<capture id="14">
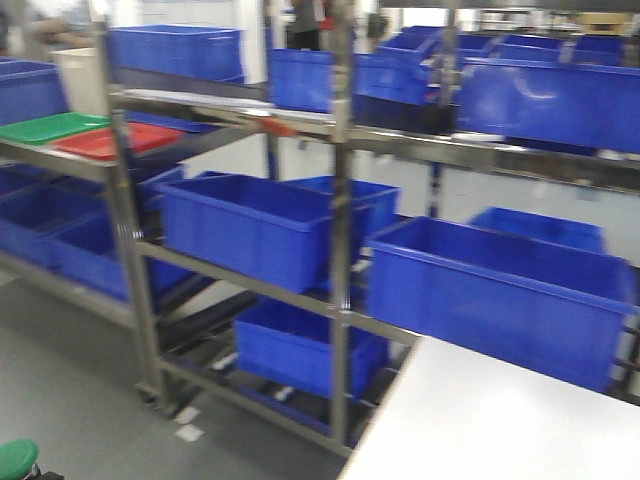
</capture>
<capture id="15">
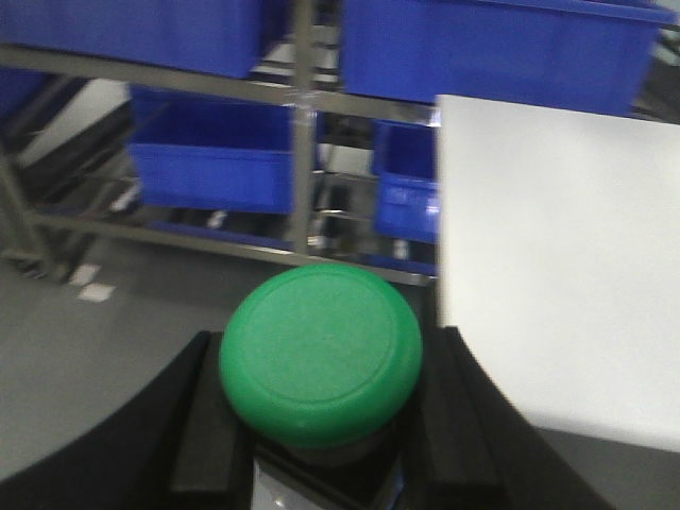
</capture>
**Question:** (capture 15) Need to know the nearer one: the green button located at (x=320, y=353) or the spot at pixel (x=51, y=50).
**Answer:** Closer: the green button located at (x=320, y=353)

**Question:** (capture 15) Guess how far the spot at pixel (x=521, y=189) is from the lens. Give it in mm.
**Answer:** About 616 mm from the camera.

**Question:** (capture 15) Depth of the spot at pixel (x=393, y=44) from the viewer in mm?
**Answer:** Somewhere near 800 mm.

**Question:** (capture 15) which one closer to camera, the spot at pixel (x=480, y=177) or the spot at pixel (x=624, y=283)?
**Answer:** The spot at pixel (x=624, y=283), by the look of it.

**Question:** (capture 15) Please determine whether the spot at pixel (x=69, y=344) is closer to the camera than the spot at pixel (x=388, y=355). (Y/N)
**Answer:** N

